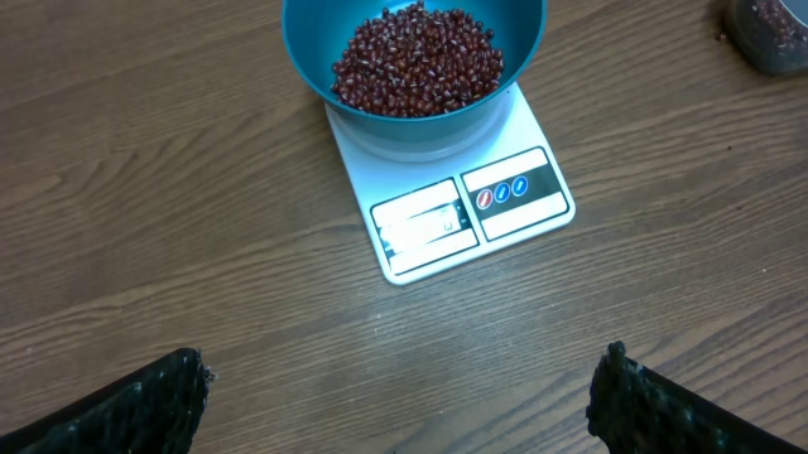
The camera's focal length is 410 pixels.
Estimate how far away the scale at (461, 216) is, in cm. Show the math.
Physical size ~ 15.3 cm
Edge pixels: (356, 199), (543, 133)
Size in the image = sqrt((543 - 356)**2 + (199 - 133)**2) = 198 px
Distance = focal length * physical size / size in the image = 410 * 15.3 / 198 = 31.7 cm
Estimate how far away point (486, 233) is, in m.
0.30
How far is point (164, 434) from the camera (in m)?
0.08
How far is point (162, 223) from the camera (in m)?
0.34
